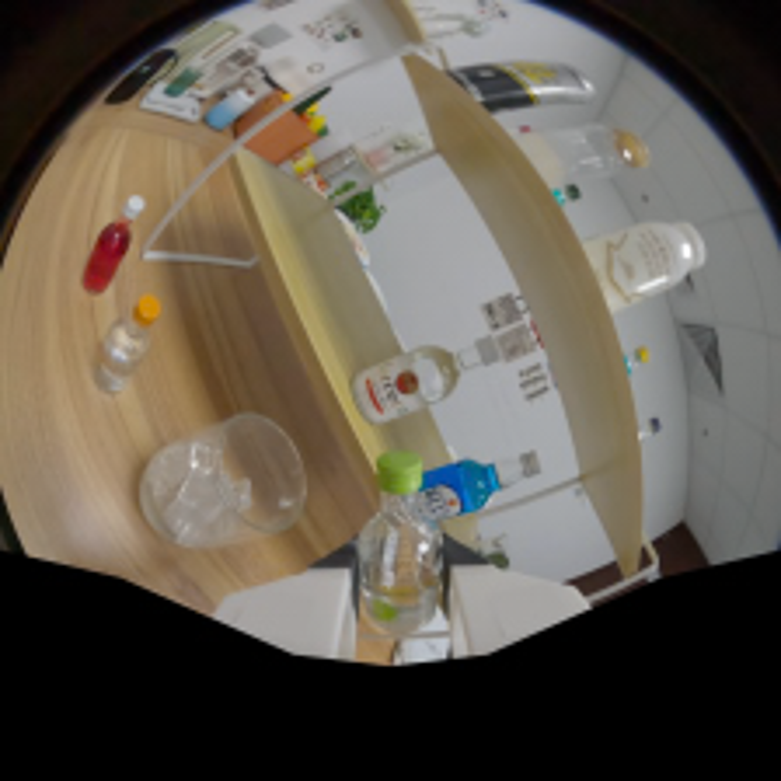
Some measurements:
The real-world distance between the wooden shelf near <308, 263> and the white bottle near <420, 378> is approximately 13 cm.
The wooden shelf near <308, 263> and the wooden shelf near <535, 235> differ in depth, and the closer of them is the wooden shelf near <535, 235>.
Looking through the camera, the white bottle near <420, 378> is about 19 cm away.
